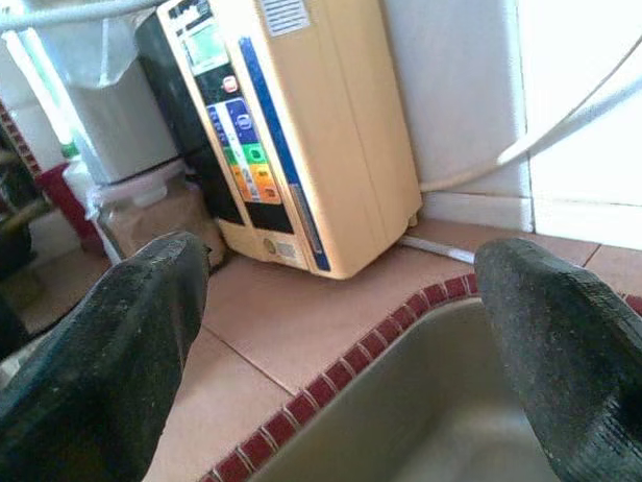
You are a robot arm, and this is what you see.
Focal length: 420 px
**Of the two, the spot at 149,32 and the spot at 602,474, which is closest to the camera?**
spot at 602,474

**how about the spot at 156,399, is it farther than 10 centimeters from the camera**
no

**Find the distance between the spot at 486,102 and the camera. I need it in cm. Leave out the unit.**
37.0

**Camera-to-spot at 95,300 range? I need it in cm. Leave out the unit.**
6.7

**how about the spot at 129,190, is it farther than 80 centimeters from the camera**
no

